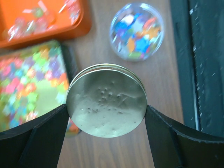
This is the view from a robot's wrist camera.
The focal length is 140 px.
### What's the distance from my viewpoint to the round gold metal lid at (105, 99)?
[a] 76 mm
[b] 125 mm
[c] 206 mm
[b] 125 mm

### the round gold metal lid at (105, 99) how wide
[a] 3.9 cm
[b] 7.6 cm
[b] 7.6 cm

